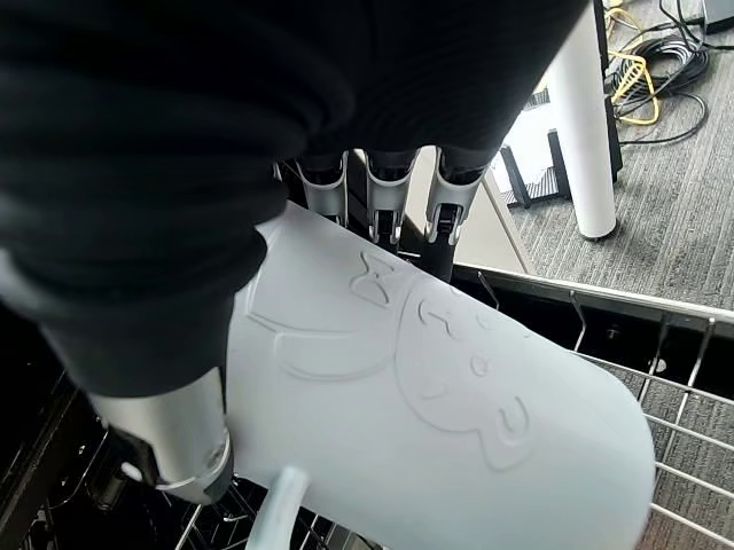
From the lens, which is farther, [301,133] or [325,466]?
[325,466]

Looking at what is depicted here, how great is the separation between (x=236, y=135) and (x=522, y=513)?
11.6 centimetres

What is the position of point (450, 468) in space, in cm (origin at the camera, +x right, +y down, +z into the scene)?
(2.7, 4.6, 9.6)

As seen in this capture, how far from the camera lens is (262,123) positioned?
0.049 m

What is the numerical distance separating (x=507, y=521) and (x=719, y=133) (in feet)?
3.856

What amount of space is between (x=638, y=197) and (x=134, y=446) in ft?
3.560

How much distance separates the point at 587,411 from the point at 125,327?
123 millimetres

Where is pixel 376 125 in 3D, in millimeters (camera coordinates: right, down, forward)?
(6, -33, 71)

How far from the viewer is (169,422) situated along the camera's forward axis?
0.070 m

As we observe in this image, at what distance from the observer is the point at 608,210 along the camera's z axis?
79.5 cm

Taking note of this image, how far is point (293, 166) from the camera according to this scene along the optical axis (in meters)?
0.161

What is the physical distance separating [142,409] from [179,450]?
0.048 feet

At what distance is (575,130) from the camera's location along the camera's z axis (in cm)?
72.1

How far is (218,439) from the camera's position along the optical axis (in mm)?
82

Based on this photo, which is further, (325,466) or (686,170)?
(686,170)

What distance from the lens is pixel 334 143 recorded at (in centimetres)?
7.7

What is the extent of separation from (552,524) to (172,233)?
12.1 cm

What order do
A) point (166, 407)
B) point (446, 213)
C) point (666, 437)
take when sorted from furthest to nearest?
1. point (666, 437)
2. point (446, 213)
3. point (166, 407)

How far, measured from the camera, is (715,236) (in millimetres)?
735

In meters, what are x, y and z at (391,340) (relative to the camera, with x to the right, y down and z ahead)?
(0.012, 0.013, 0.098)

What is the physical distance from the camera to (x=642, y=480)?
0.349ft

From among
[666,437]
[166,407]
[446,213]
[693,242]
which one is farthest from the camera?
[693,242]

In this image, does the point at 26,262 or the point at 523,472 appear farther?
the point at 523,472
